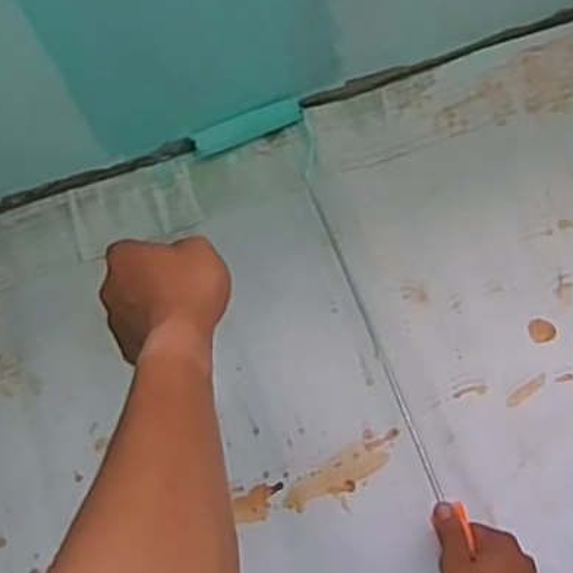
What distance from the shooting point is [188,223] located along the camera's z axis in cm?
81.9

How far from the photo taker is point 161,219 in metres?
0.82

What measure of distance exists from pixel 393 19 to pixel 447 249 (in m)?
0.23

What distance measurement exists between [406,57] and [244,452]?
422 millimetres

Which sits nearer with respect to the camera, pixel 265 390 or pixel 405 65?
pixel 265 390

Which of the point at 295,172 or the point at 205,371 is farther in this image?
the point at 295,172

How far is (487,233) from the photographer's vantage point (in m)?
0.78

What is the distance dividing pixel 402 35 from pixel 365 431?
388 millimetres

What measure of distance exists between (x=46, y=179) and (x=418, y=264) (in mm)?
363

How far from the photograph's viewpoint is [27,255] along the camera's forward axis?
2.684 feet

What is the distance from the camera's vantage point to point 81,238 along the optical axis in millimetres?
821

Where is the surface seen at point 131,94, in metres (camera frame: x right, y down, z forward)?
(-0.135, -0.168, 0.764)

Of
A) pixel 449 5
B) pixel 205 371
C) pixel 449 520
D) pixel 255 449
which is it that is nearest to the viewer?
pixel 205 371

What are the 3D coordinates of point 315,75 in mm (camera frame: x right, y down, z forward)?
(29, -205, 833)

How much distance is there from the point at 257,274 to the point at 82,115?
0.21m

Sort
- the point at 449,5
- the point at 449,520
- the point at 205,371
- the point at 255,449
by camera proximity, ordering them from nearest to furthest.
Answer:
the point at 205,371, the point at 449,520, the point at 255,449, the point at 449,5

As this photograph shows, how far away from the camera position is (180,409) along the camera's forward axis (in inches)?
16.81

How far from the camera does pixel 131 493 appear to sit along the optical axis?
376 mm

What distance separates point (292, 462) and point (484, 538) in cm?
17.1

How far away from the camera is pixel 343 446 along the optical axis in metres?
0.72

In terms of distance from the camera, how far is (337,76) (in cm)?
84.2

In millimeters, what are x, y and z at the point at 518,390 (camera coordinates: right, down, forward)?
(200, 90, 722)

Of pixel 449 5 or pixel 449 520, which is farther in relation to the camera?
pixel 449 5
